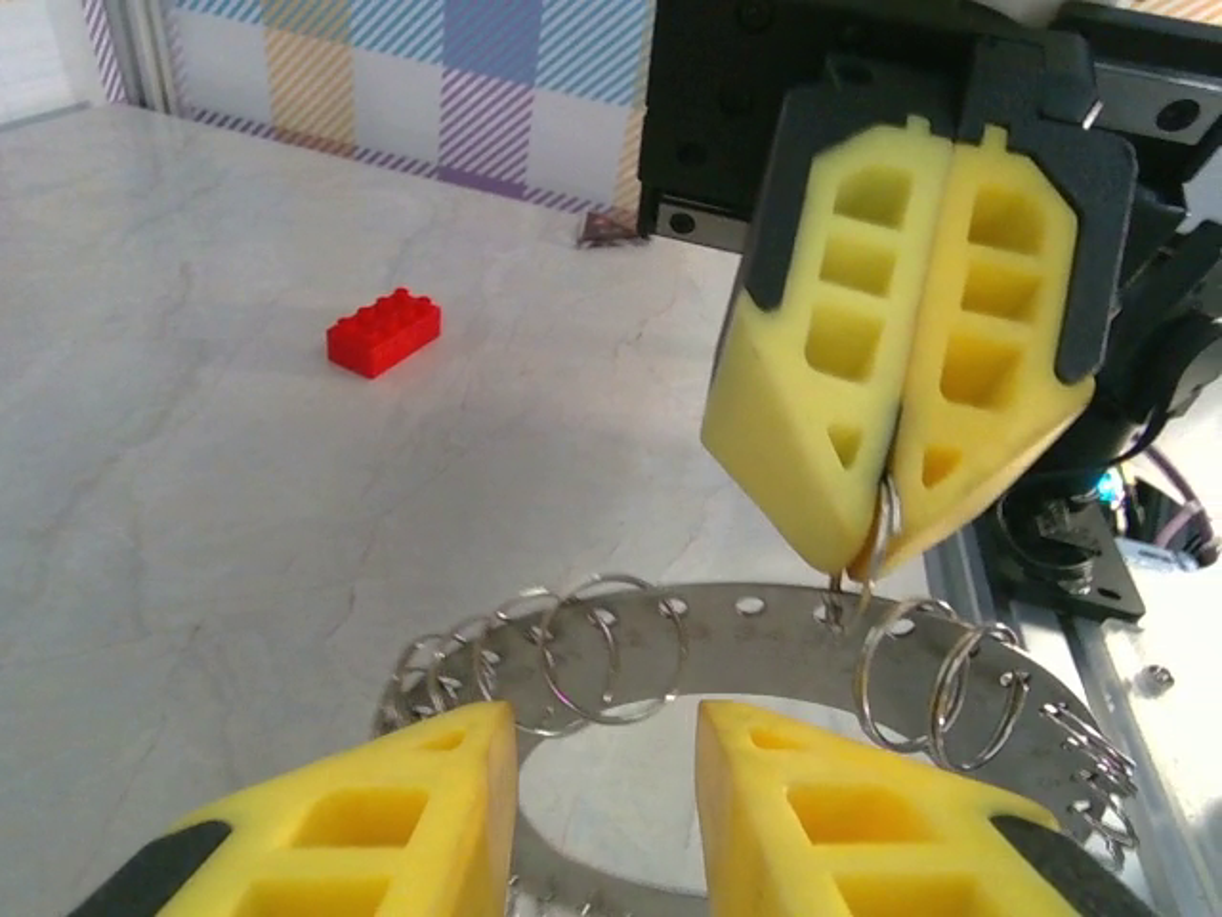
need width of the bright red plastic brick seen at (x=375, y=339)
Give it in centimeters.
That'd be about 3.5cm.
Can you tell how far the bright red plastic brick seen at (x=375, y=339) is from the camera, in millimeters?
About 398mm from the camera.
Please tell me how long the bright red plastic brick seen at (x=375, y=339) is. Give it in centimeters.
My estimate is 6.6cm.
